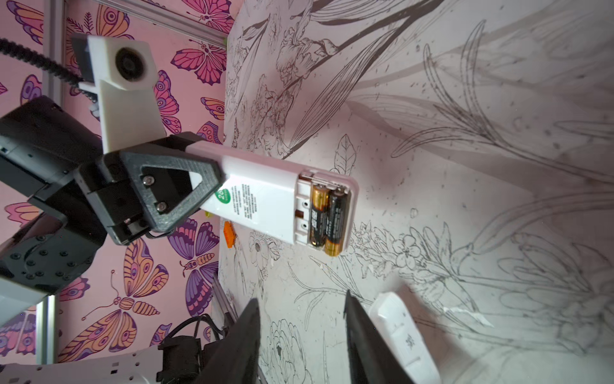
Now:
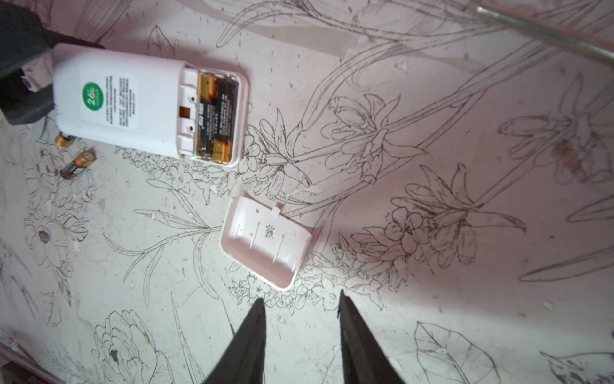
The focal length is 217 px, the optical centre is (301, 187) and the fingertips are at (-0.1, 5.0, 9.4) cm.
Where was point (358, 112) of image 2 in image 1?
[560, 260]
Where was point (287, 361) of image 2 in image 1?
out of view
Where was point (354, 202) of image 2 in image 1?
[541, 361]
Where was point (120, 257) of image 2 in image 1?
[295, 284]
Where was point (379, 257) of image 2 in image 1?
out of view
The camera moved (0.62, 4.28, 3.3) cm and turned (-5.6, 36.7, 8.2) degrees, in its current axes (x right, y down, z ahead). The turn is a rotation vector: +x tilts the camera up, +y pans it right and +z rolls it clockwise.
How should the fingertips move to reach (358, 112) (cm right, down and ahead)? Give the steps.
Match in image 1: (560, 260)
Lens distortion: small, but non-square pixels can throw off triangulation
Depth by eye ≈ 11.2 cm
Right of the camera ≈ 3.0 cm
Down from the camera ≈ -3.6 cm
Offset = (right, down, depth) − fingertips = (3.0, -3.6, 11.2) − (-0.1, 5.0, 9.4) = (3.1, -8.6, 1.8) cm
Between the fingers? no
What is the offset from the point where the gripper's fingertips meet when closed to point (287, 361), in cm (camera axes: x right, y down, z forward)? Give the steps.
Match in image 1: out of view, so can't triangulate
Depth by eye ≈ 14.8 cm
Right of the camera ≈ -0.9 cm
Down from the camera ≈ 11.2 cm
Offset = (right, down, depth) − fingertips = (-0.9, 11.2, 14.8) − (-0.1, 5.0, 9.4) = (-0.8, 6.2, 5.4) cm
Between the fingers? no
